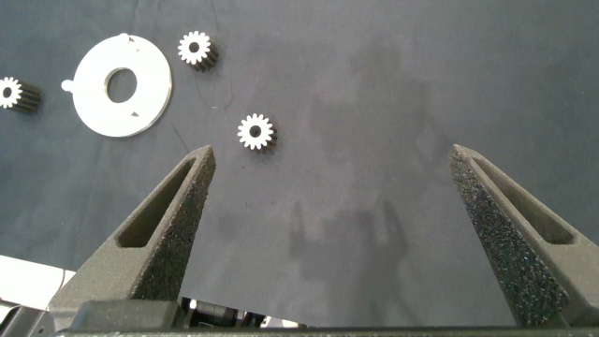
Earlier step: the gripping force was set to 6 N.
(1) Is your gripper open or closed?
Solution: Open
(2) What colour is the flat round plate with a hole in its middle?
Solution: White
(3) If you measured straight from point (x=179, y=65) to point (x=547, y=18) with a ruler, what would you get? Reply in plain English.
Solution: The actual distance between point (x=179, y=65) and point (x=547, y=18) is close to 448 millimeters.
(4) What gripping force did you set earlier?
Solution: The gripping force was set to 6 N.
(5) How far from the camera would you say the disc located at (x=150, y=94) is? Reply in plain English.
Solution: Relative to the camera, the disc located at (x=150, y=94) sits at a depth of 392 millimeters.
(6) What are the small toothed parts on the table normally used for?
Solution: Transmitting rotation between parts
